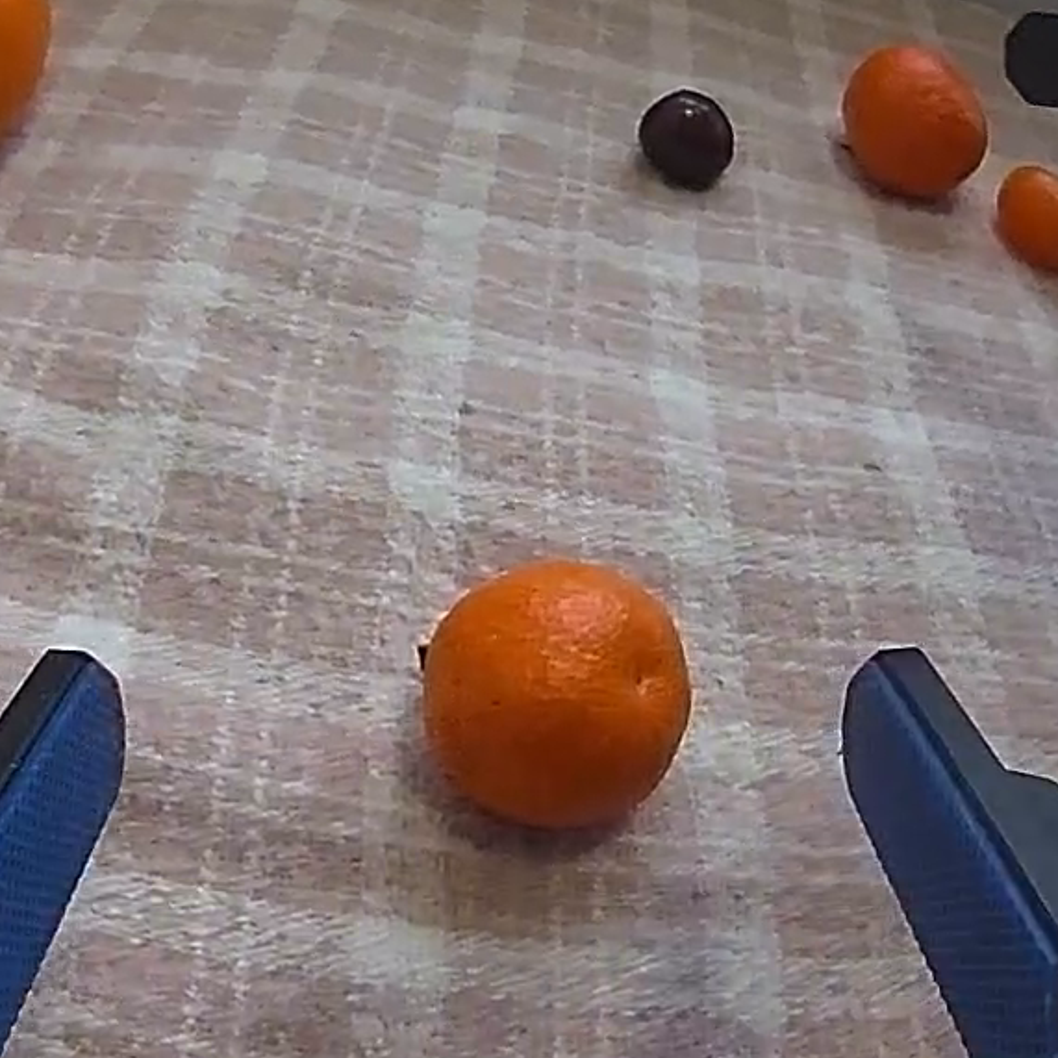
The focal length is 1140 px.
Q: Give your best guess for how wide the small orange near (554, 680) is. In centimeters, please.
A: approximately 3.6 cm
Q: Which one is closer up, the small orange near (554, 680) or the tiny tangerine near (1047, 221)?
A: the small orange
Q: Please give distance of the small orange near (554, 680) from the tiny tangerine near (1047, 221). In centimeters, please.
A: approximately 21.0 cm
